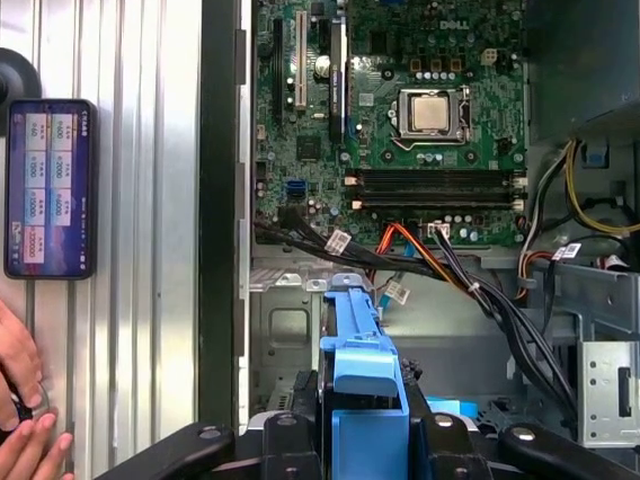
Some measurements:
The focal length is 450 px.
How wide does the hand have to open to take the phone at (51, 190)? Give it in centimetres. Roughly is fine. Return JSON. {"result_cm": 8}
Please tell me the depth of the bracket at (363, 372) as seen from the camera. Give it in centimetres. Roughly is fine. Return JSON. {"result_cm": 11}
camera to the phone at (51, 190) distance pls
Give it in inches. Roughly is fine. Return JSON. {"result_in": 16}
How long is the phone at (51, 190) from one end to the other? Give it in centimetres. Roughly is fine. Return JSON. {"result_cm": 17}
